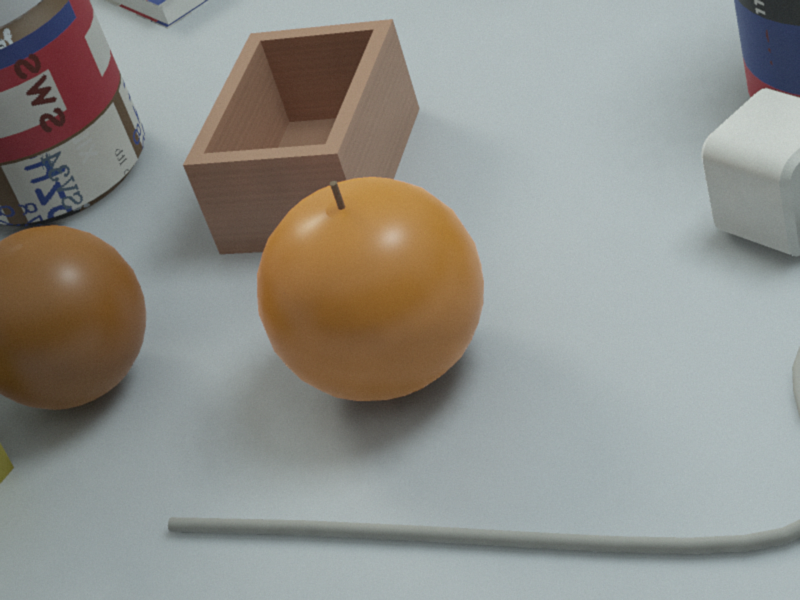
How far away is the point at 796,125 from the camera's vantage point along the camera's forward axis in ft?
1.943

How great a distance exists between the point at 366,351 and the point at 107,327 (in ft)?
0.340

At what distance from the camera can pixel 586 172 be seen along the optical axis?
67.4cm

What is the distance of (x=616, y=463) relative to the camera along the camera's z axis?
553mm

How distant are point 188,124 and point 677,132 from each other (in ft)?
0.740

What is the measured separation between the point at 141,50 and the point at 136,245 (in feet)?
0.525

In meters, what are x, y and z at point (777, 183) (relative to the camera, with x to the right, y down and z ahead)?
(0.126, -0.039, 0.582)

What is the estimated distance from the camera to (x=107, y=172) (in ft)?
2.423

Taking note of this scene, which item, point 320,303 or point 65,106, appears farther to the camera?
point 65,106

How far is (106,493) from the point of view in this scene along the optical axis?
1.982 feet

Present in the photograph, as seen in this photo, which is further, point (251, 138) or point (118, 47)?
point (118, 47)

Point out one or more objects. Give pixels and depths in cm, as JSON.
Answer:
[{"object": "ball", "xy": [66, 317], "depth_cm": 60.2}]

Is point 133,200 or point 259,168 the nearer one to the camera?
point 259,168

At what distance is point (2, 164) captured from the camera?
2.357 feet

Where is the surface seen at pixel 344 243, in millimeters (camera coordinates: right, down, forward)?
(-18, -18, 561)

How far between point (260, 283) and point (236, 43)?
10.52 inches

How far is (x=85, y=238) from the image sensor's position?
24.48 inches

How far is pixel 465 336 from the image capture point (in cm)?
58.0
